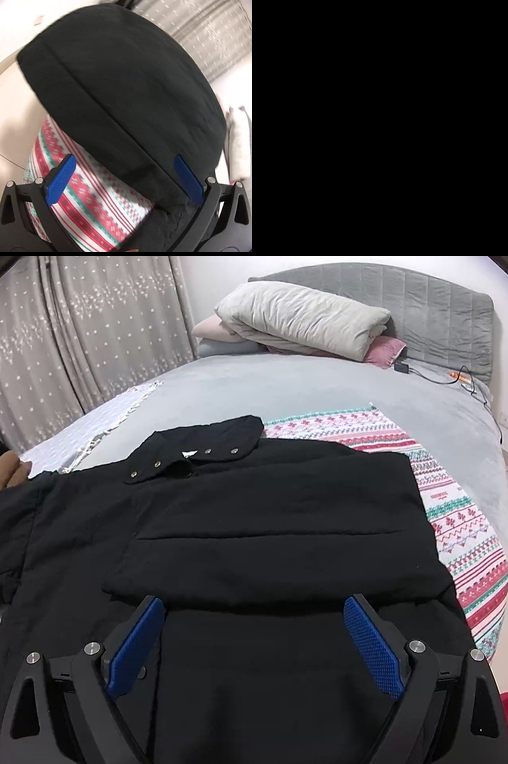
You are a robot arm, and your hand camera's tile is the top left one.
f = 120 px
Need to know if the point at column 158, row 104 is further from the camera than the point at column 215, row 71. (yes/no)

no

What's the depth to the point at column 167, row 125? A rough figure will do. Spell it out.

twelve centimetres

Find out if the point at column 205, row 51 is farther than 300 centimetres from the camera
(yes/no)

no

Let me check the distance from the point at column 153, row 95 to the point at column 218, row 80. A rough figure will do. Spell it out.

two hundred eighty-two centimetres

